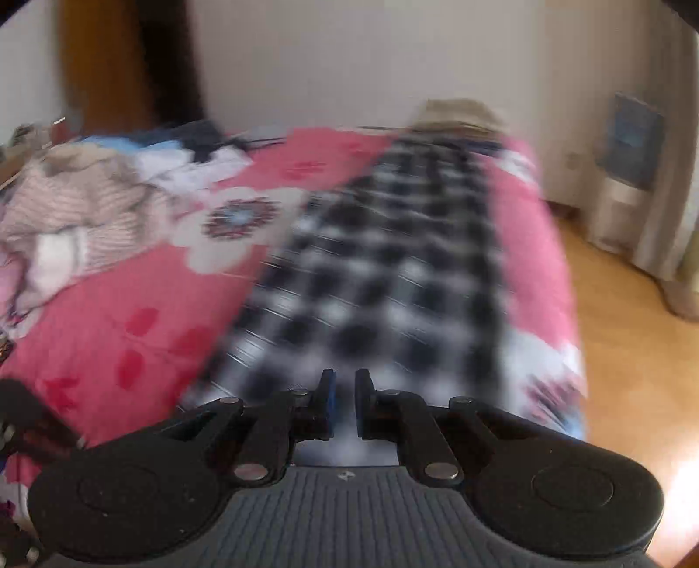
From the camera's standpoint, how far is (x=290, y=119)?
1718 millimetres

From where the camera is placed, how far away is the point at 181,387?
0.284 meters

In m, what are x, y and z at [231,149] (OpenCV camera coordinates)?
(-0.280, -0.365, 0.688)

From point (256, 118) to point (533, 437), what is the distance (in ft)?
7.164

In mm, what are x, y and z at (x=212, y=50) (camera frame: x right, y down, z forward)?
(-879, -1617, 1498)

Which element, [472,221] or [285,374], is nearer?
[285,374]

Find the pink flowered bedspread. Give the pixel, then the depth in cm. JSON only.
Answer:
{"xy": [109, 328], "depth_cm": 34.3}

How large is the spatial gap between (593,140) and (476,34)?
0.758 m

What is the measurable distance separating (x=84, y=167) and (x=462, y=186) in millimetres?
635

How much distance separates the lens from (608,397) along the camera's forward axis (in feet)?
2.356

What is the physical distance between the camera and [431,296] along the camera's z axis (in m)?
0.311

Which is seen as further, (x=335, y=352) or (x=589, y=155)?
(x=589, y=155)

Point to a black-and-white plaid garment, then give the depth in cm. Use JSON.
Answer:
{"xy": [393, 271], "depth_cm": 33.7}

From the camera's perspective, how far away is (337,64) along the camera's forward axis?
1.391 m

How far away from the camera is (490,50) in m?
1.068

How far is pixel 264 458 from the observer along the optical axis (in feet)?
0.210

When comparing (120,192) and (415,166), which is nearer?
(120,192)

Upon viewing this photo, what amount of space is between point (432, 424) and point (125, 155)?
22.49 inches

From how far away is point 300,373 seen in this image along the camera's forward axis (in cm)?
26.4
